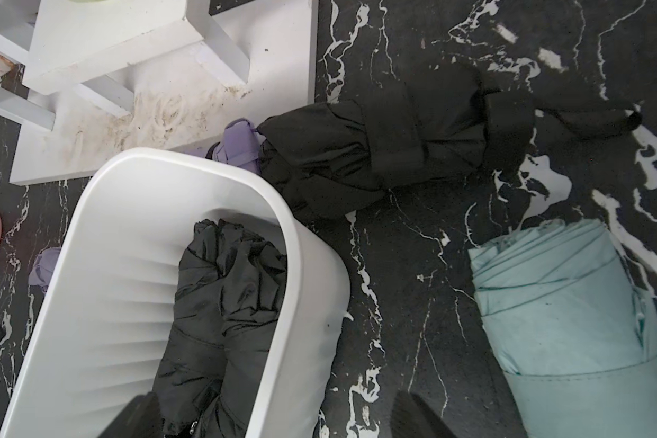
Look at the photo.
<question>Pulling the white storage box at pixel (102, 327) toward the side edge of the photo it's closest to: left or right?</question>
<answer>left</answer>
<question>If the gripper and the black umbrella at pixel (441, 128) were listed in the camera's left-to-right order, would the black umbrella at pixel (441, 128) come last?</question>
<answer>yes</answer>
